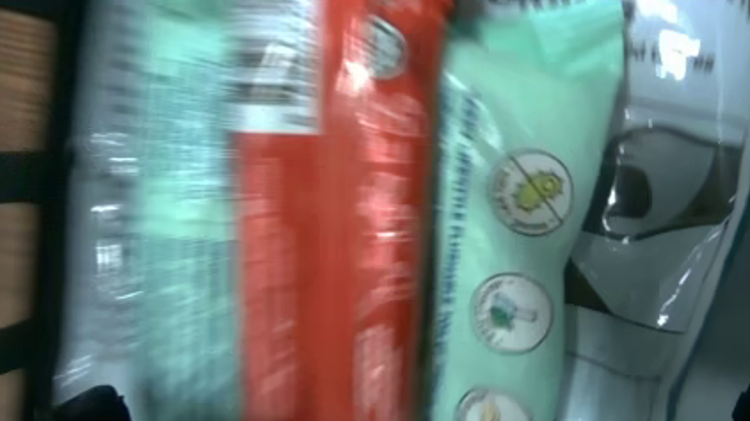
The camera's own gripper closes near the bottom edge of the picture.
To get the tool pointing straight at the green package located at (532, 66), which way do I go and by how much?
16 mm right, 53 mm up
